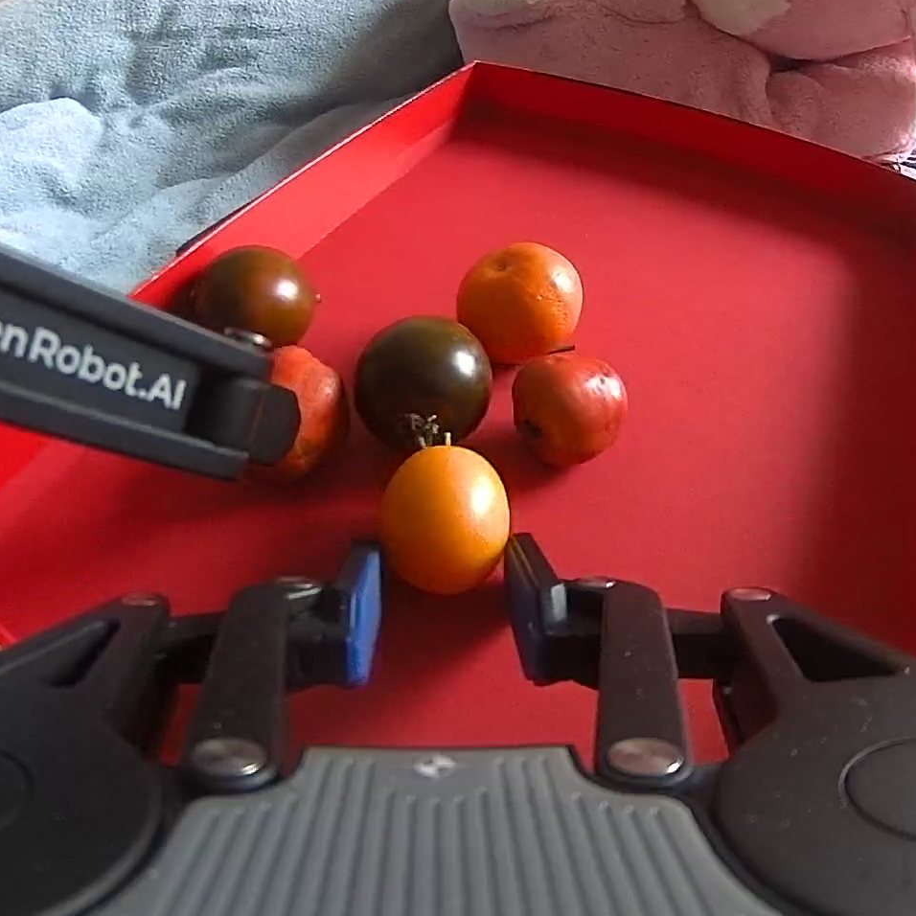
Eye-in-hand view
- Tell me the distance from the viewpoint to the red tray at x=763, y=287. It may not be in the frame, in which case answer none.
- 0.249 m
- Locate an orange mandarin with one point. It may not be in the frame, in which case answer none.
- x=518, y=301
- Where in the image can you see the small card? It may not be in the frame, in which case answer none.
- none
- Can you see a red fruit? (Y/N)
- Y
